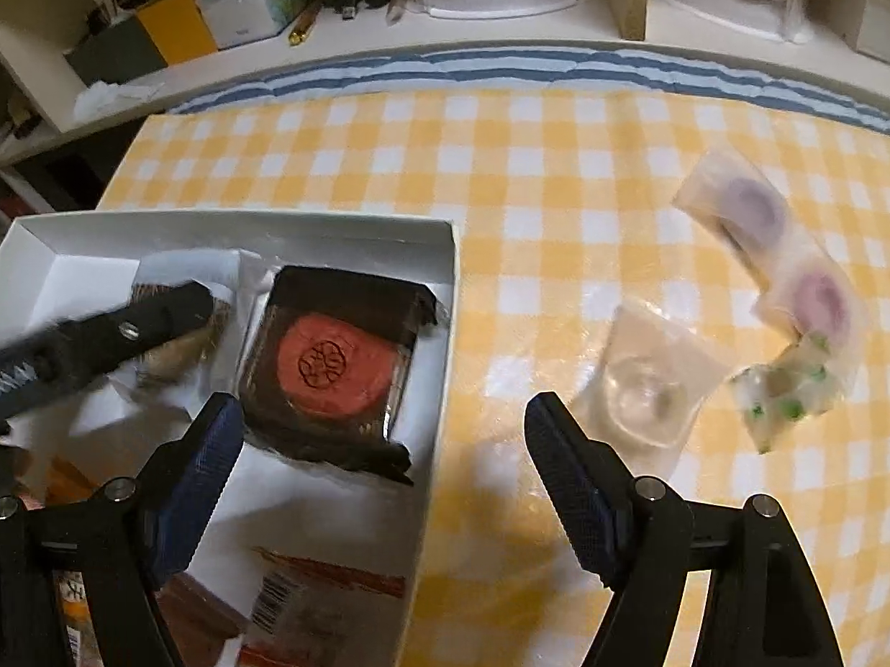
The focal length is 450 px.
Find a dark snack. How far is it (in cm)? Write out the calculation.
Position in the image: (324, 378)
Opposite edges: (320, 461), (351, 272)
Span in pixels = sqrt((351 - 320)**2 + (461 - 272)**2) = 192 px
True span ~ 7.5 cm
Depth = focal length * true span / span in pixels = 450 * 7.5 / 192 = 17.6 cm
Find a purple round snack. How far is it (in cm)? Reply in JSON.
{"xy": [752, 215], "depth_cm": 16.2}
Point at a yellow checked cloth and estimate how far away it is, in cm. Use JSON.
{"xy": [556, 185], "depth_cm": 20.9}
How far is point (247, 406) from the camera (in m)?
0.166
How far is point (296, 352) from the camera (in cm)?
17.1
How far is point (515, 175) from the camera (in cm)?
21.9
